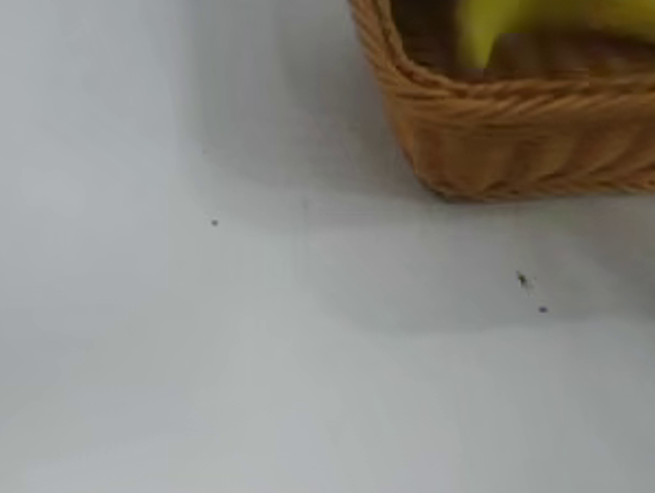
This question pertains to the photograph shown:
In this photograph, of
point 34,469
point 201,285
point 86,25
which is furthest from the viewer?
point 86,25

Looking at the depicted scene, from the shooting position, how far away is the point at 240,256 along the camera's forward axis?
1.353 ft

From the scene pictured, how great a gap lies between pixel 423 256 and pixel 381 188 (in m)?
0.036

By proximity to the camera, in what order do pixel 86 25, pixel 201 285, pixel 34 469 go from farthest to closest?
pixel 86 25 > pixel 201 285 > pixel 34 469

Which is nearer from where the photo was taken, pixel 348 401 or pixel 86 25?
pixel 348 401

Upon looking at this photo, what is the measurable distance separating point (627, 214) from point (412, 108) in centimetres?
11.3

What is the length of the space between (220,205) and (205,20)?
10.5cm

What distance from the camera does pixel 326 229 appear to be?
422mm

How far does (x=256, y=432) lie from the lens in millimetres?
365

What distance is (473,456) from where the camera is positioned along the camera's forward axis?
1.192 feet

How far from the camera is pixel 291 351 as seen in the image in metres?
0.387

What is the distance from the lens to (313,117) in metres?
0.460

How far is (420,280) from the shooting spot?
40.9cm

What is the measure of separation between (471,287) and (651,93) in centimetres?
9.2

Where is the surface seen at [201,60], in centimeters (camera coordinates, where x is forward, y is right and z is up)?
(47.8, -5.3, 7.7)

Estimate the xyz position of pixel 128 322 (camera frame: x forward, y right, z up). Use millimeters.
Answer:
(390, -69, -26)

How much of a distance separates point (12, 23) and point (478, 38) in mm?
194

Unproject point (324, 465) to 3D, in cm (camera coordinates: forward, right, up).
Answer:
(35.8, -0.1, -7.0)

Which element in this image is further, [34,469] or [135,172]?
[135,172]

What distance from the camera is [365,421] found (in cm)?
37.0

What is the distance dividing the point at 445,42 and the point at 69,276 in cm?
18.3

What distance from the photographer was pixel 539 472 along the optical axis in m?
0.361

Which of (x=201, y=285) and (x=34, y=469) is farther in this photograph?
(x=201, y=285)
